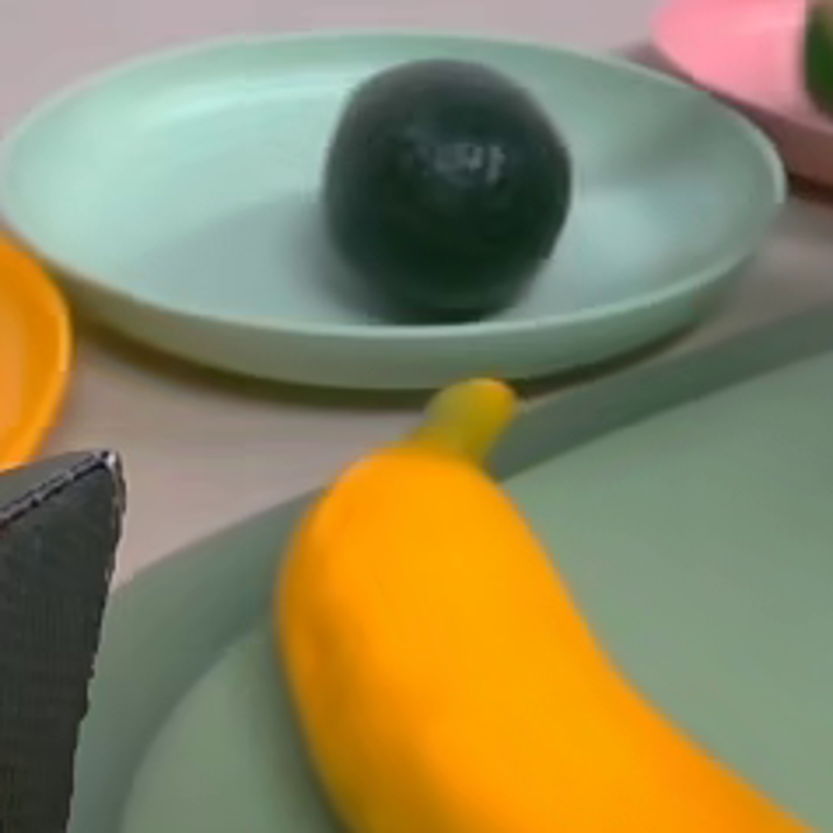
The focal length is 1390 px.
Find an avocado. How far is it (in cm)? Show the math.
Position in the image: (449, 169)
Opposite edges: (323, 190), (568, 190)
Size in the image = 568 - 323 = 245 px
Real size: about 5.6 cm
Depth = focal length * real size / size in the image = 1390 * 5.6 / 245 = 31.8 cm
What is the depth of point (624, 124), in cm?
39.2
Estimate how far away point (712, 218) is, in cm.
34.5
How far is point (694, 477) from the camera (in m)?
0.261
